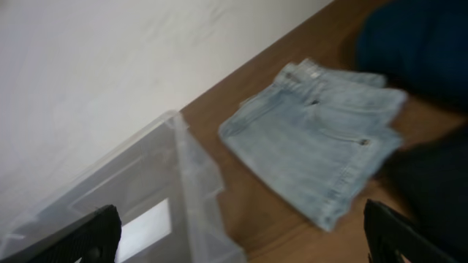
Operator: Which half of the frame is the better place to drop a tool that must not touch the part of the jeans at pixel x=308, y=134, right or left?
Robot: left
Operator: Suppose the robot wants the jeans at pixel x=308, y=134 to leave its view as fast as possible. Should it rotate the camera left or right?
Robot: left
